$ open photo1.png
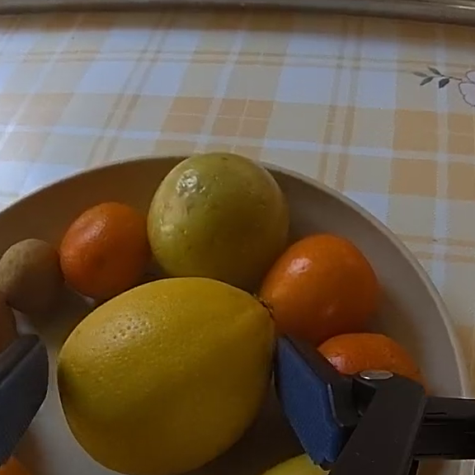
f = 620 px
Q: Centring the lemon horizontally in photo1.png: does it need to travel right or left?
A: Right.
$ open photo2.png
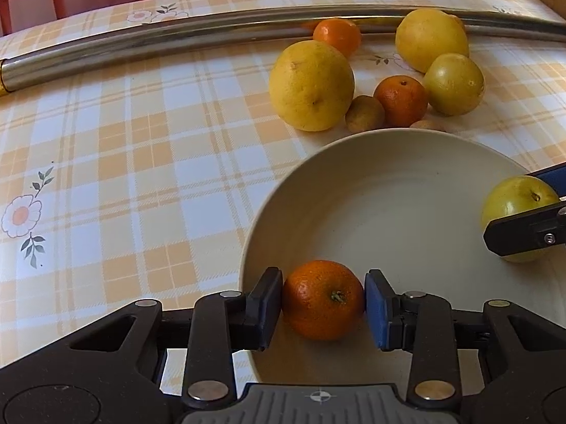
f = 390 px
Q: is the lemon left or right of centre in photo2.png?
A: Right.
